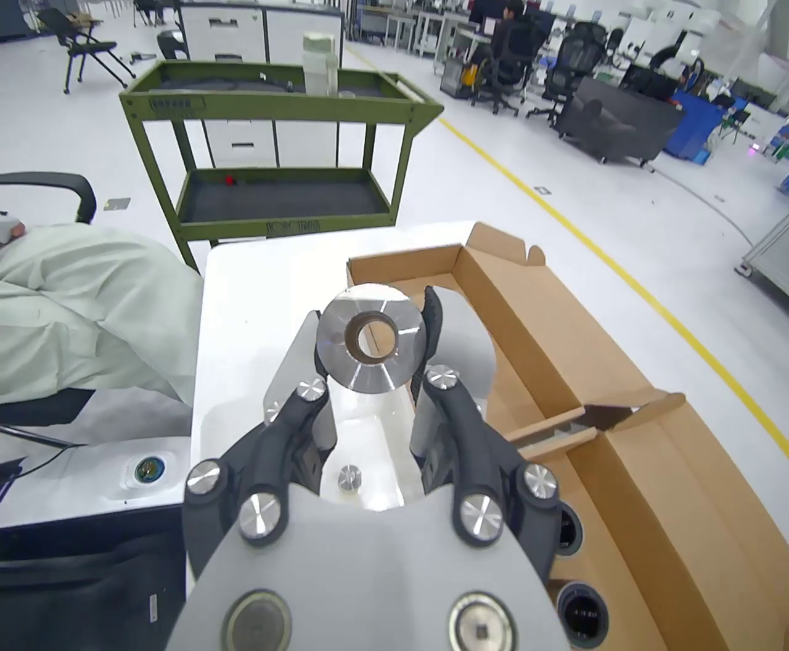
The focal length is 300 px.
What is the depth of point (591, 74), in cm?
304.7
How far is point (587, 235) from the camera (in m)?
1.927
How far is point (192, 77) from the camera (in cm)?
79.4
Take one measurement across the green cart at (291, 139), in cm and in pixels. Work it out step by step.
True span ≈ 73.2 cm
Endpoints: (147, 171), (442, 107)
Span in pixels = √((442 - 147)² + (171 - 107)²) = 302 px
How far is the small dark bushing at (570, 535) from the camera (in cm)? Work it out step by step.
True span ≈ 3.9 cm
Endpoints: (569, 555), (573, 510)
Span in pixels = √((573 - 569)² + (555 - 510)²) = 45 px
Distance = focal length × true span / span in pixels = 300 × 3.9 / 45 = 26.0 cm
